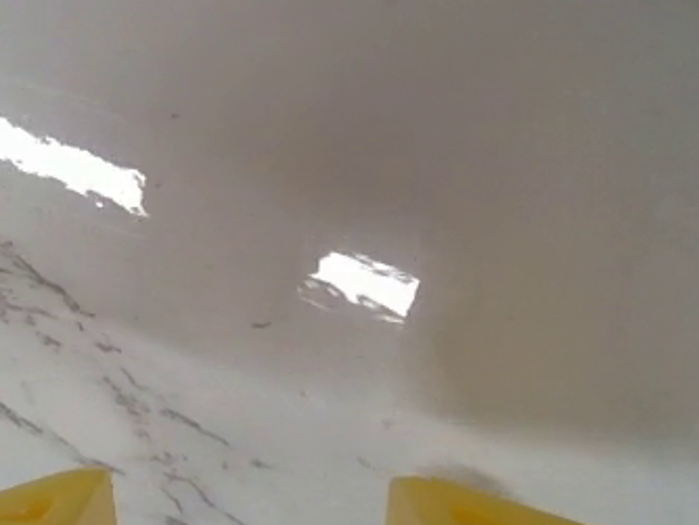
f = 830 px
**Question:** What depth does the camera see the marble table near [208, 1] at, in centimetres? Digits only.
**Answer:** 8.4

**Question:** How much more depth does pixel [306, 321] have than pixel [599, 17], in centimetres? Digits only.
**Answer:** 2.1

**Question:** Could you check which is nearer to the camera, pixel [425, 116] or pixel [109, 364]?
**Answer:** pixel [425, 116]

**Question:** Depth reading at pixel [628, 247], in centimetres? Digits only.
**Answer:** 9.3

